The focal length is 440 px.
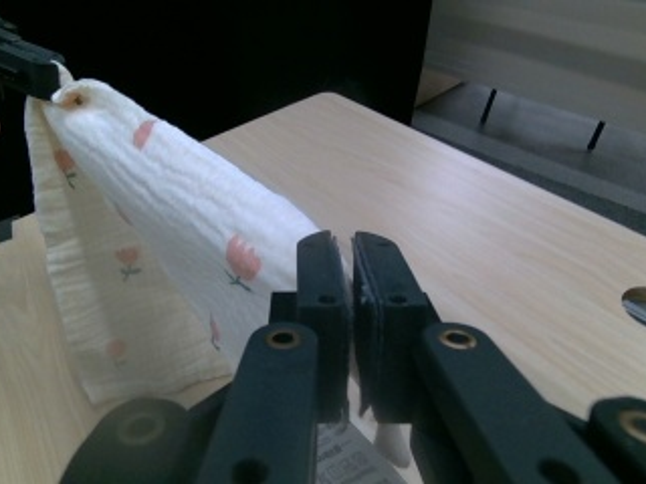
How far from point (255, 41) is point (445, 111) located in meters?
1.11

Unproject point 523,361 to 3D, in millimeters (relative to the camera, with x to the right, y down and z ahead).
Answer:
(158, 95, 353)

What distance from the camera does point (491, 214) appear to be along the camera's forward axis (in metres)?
0.49

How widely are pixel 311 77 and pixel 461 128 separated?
2.834 ft

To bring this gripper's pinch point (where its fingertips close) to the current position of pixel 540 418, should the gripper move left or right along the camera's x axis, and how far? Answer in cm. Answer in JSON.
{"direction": "right", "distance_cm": 2.1}

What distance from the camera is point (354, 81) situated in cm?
133.1

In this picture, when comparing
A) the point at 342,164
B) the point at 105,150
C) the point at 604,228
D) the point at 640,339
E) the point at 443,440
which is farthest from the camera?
the point at 342,164

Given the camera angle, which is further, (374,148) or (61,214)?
(374,148)

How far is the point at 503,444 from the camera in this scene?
4.8 cm

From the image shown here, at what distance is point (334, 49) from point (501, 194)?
0.90 metres

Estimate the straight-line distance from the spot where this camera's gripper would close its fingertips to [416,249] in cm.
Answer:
35.4

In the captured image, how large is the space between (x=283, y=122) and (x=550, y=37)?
107.1 cm

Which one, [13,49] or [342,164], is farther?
[342,164]

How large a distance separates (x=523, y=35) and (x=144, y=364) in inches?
58.44

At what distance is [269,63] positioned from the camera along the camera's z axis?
1.18m

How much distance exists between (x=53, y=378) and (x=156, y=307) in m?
0.14

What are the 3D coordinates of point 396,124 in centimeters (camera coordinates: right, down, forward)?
(10.7, -17.3, 64.6)

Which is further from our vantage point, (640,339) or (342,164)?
(342,164)

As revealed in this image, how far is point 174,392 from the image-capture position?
342 mm

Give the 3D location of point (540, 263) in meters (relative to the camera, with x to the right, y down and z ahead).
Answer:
(0.208, 0.020, 0.429)

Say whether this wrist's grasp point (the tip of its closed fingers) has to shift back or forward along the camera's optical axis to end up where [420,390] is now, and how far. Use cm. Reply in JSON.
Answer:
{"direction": "back", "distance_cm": 3.9}

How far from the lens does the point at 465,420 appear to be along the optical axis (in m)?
0.05

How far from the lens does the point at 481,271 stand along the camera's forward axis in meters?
0.43

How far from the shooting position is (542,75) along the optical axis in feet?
4.62

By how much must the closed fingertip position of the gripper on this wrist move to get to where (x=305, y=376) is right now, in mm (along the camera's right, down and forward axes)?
(-6, 11, -55)

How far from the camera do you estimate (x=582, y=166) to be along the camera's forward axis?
1608 millimetres

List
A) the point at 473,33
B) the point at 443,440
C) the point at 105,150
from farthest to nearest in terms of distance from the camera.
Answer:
the point at 473,33
the point at 105,150
the point at 443,440
